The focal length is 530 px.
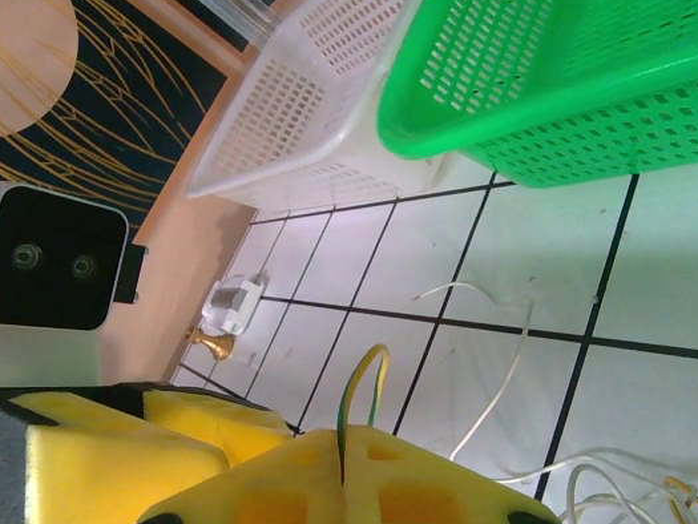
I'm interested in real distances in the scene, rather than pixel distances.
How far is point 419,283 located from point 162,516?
31.1cm

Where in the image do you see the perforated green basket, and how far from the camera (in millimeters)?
(596, 99), 187 millimeters

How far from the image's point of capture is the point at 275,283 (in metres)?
0.542

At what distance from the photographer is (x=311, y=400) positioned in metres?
0.394

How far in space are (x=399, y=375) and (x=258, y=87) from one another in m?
0.441

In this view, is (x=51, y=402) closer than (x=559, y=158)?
Yes

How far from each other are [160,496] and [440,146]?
19.8 cm

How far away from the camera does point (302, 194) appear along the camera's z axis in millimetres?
490

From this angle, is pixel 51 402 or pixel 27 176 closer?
pixel 51 402

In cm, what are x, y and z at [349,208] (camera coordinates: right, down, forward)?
(-0.1, -5.1, 50.2)

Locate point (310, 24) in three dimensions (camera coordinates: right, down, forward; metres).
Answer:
(-0.046, -0.280, 0.618)

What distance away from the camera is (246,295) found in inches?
21.30

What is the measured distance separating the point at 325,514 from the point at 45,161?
2.284 feet

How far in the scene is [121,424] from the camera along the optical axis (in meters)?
0.110

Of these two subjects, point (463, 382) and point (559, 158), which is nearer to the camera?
point (559, 158)

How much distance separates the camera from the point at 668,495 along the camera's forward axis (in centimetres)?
19.5

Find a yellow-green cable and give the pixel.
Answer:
(384, 362)

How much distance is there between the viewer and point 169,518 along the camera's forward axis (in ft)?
0.206

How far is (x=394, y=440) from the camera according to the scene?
85mm
